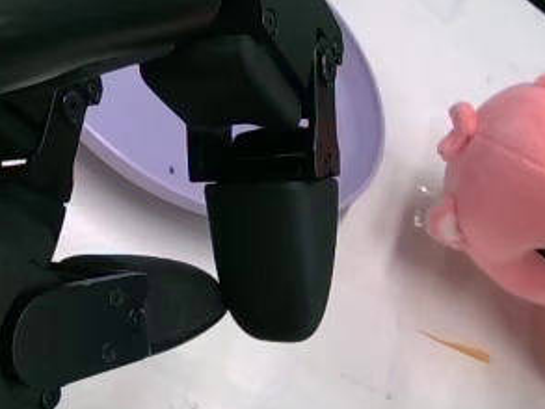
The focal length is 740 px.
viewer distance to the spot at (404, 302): 15.5 in
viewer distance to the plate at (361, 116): 15.6 in
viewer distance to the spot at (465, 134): 13.4 in
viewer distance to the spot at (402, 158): 18.0 in
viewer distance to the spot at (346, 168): 14.8 in
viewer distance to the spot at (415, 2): 22.6 in
